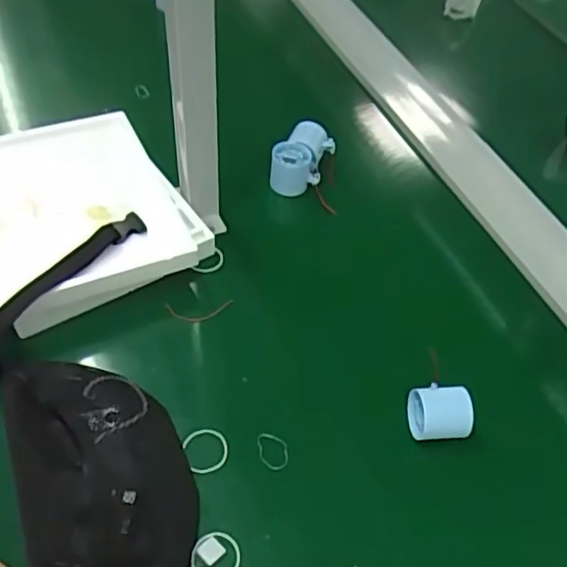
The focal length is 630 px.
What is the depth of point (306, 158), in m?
0.85
